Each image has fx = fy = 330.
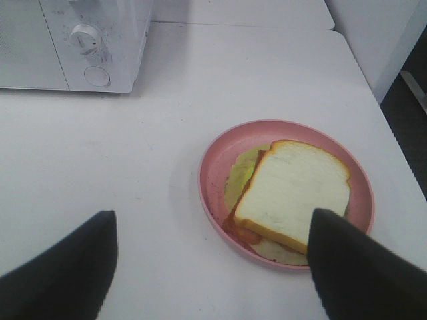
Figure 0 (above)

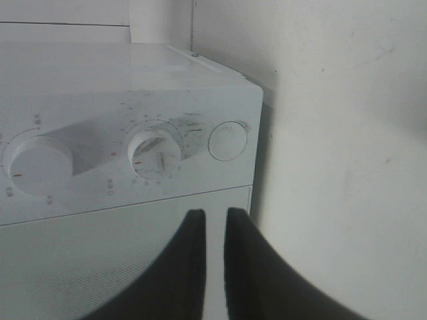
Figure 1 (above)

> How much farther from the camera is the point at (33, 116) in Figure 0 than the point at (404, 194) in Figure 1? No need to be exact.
31 centimetres
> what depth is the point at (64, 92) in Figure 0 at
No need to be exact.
53 centimetres
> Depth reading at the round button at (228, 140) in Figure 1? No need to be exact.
28 centimetres
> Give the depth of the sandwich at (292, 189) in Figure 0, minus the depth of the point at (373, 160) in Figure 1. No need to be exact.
17 centimetres
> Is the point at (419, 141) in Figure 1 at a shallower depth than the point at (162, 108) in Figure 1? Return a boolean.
true
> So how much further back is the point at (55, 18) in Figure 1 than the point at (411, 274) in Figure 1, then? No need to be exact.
73 centimetres
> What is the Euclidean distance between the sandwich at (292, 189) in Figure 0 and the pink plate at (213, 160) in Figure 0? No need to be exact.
11 centimetres
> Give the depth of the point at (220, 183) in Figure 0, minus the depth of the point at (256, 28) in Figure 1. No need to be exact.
10 centimetres
